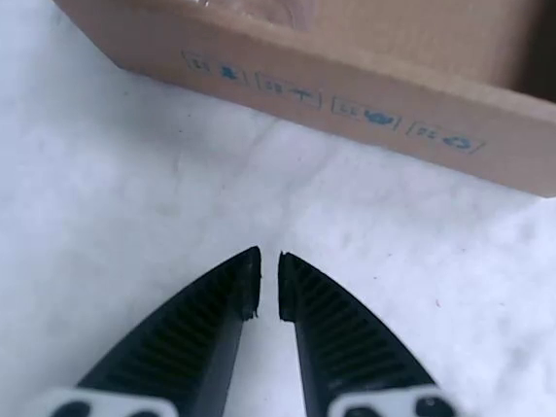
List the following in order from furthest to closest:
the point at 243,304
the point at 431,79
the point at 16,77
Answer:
the point at 16,77 → the point at 243,304 → the point at 431,79

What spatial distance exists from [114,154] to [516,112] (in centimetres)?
13.0

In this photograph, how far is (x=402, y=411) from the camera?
76 millimetres

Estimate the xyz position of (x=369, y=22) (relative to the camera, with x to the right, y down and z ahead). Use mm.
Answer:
(34, -69, 164)

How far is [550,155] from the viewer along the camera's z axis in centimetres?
11.0

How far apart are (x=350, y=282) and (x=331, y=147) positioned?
48mm

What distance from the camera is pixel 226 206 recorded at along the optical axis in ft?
0.509

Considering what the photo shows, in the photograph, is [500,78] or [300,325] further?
[500,78]

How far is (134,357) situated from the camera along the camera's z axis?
94 millimetres

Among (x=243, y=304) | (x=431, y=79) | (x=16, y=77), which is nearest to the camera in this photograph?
(x=431, y=79)

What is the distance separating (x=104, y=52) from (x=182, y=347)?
4.19 inches

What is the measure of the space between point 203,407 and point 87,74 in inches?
5.28

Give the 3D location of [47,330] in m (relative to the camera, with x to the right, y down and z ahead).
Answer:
(-0.078, 0.042, 0.150)

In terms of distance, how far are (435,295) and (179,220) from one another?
0.300 ft

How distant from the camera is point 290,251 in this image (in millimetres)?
150

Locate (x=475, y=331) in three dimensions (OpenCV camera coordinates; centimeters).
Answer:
(6.5, 4.0, 14.1)

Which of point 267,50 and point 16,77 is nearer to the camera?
point 267,50

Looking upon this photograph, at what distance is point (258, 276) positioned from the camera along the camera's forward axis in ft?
0.449

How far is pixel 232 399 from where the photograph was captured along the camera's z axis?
5.59 inches

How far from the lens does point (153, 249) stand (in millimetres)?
154

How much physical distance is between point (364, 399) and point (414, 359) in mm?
18

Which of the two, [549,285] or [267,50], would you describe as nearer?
[267,50]

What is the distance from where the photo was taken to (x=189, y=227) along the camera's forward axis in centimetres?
15.4
